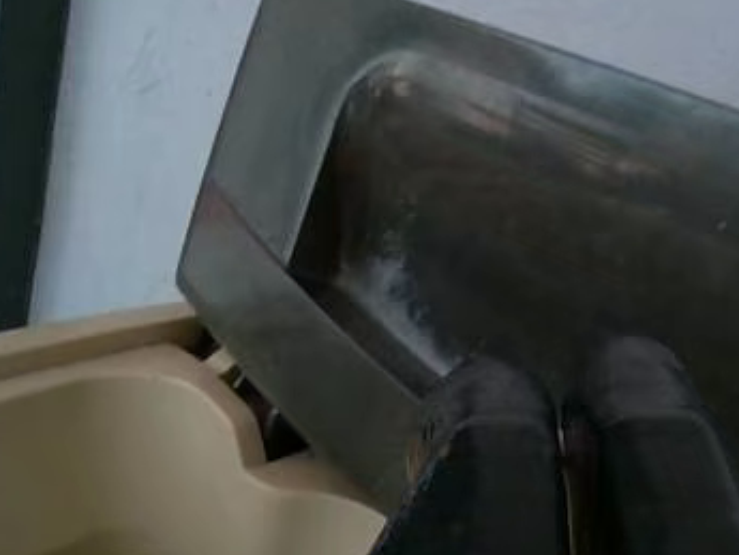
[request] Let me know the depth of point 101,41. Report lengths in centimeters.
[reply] 65.9 centimeters
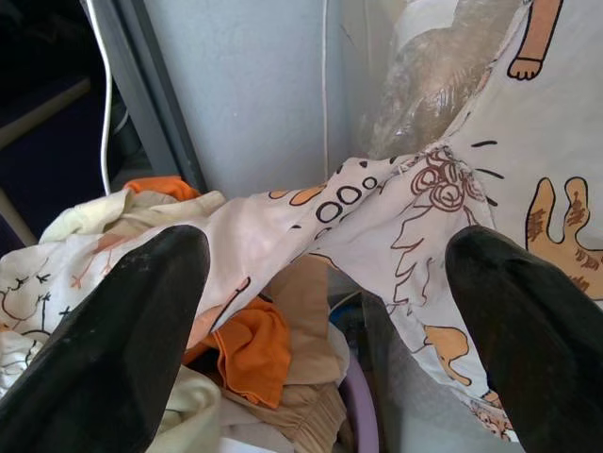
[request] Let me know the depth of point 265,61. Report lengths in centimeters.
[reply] 72.0 centimeters
